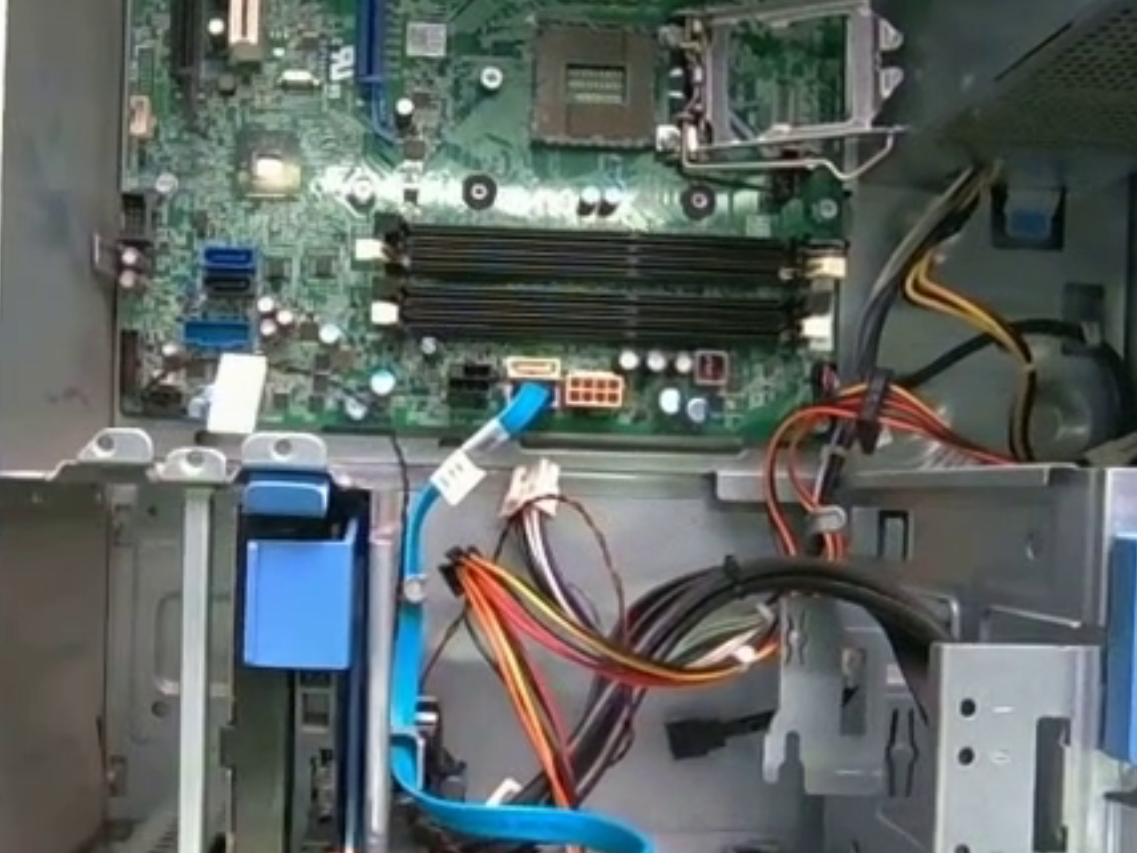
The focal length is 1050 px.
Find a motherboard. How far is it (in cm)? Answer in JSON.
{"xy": [439, 86], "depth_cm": 35.9}
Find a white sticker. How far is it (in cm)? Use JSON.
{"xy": [237, 391], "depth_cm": 29.8}
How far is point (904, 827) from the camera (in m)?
0.312
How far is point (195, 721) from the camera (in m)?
0.220
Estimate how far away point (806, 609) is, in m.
0.322
